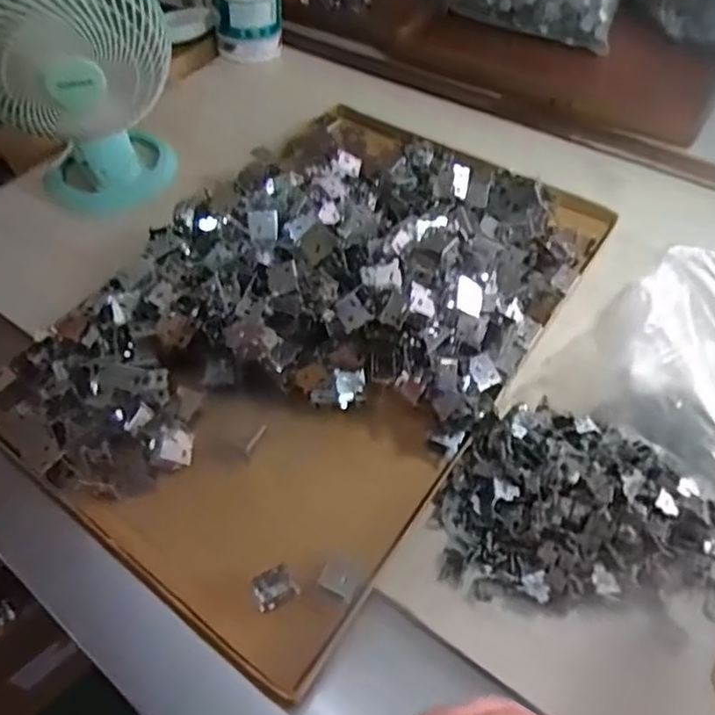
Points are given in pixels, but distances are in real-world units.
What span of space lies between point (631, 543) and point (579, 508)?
4.8cm

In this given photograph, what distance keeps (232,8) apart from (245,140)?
0.741 feet

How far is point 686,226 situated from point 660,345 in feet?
1.110

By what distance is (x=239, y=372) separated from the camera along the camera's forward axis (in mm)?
597

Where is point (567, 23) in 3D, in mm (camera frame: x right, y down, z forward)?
(368, -586, 1060)

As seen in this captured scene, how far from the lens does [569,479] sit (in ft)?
1.740

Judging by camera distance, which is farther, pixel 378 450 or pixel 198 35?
pixel 198 35

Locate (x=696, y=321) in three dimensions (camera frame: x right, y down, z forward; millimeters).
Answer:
(315, -33, 577)

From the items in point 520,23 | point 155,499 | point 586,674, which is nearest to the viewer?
point 586,674

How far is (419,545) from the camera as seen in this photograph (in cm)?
54.1

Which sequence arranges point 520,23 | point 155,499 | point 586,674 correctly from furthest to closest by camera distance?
1. point 520,23
2. point 155,499
3. point 586,674

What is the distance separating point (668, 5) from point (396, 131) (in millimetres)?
580

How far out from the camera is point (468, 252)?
60.6 cm

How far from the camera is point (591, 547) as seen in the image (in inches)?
20.39

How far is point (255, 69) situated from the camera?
1137 mm

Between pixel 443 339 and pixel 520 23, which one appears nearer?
pixel 443 339

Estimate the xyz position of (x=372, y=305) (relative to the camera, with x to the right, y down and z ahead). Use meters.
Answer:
(0.014, -0.049, 0.564)

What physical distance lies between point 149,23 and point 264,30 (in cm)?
46.7

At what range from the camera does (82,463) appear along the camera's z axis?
0.570 m

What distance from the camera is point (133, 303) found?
61.4 cm

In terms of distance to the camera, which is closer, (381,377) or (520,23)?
(381,377)

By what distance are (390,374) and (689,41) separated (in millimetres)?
892

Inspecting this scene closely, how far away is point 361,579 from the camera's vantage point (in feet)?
1.722
